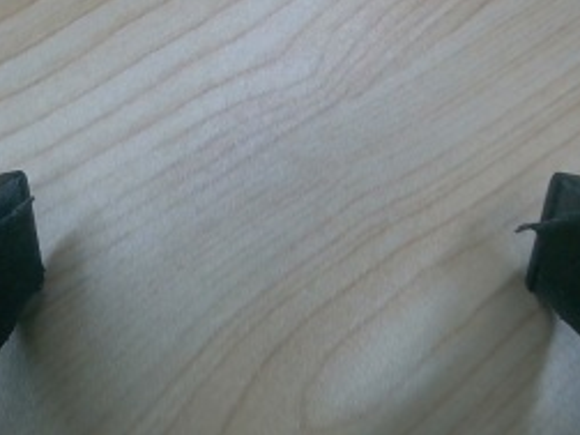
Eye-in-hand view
I need to know which of pixel (72,424) and pixel (134,95) is farther from the camera.
Pixel (134,95), by depth.
Need depth of pixel (258,210) from the camera. Report lengths in mm. No need to be exact.
Somewhere near 100mm.
For this image, determine the depth of pixel (477,231). Report lengths in mm. No need to be exact.
Approximately 103mm.
